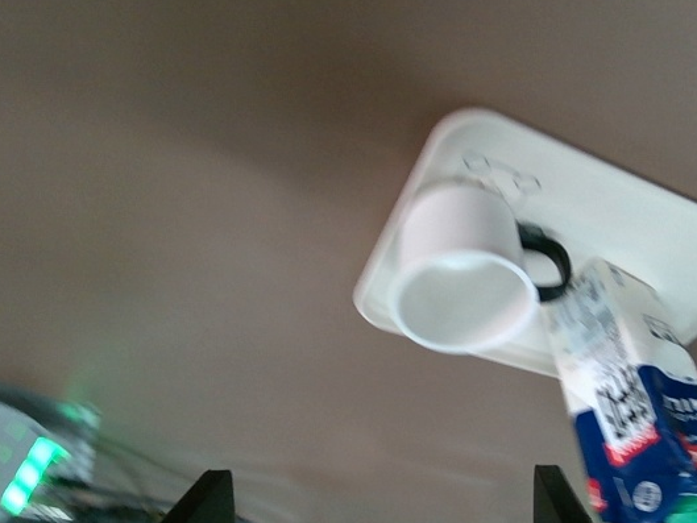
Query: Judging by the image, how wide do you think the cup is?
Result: That'd be about 11.4 centimetres.
